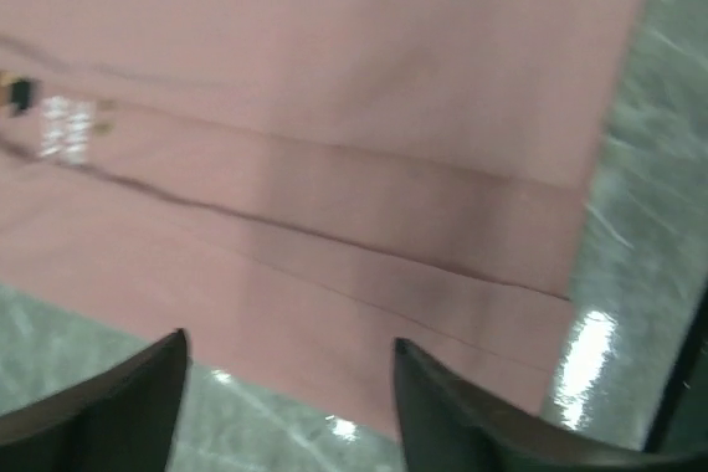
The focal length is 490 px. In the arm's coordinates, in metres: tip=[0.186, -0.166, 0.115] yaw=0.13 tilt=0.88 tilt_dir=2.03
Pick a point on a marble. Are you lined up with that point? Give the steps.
Marble: at (640, 273)
Where the gripper would land if it went straight down: (376, 312)
Offset right in the picture ~ 0.116 m
Offset up in the picture ~ 0.022 m
Picture right, in the arm's axes = (cos(yaw), sin(yaw)) = (cos(0.13), sin(0.13)) = (0.992, 0.130)
Picture up, in the arm's axes = (-sin(yaw), cos(yaw)) = (-0.130, 0.992)
Move = offset right * picture right + offset up * picture up = 0.116 * (0.992, 0.130) + 0.022 * (-0.130, 0.992) = (0.112, 0.037) m
Target = tip + move = (0.186, -0.166) + (0.112, 0.037) = (0.298, -0.129) m
Distance to move = sqrt(0.112**2 + 0.037**2) = 0.118 m
Lined up (within 0.02 m)? 0.118 >= 0.02, so no
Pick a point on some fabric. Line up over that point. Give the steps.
Fabric: at (328, 173)
Where the gripper would land if it went straight down: (376, 312)
Offset right in the picture ~ -0.026 m
Offset up in the picture ~ 0.072 m
Picture right, in the arm's axes = (cos(yaw), sin(yaw)) = (cos(0.13), sin(0.13)) = (0.992, 0.130)
Picture up, in the arm's axes = (-sin(yaw), cos(yaw)) = (-0.130, 0.992)
Move = offset right * picture right + offset up * picture up = -0.026 * (0.992, 0.130) + 0.072 * (-0.130, 0.992) = (-0.035, 0.068) m
Target = tip + move = (0.186, -0.166) + (-0.035, 0.068) = (0.151, -0.098) m
Distance to move = sqrt((-0.035)**2 + 0.068**2) = 0.076 m
Lined up already (within 0.02 m)? 0.076 >= 0.02, so no
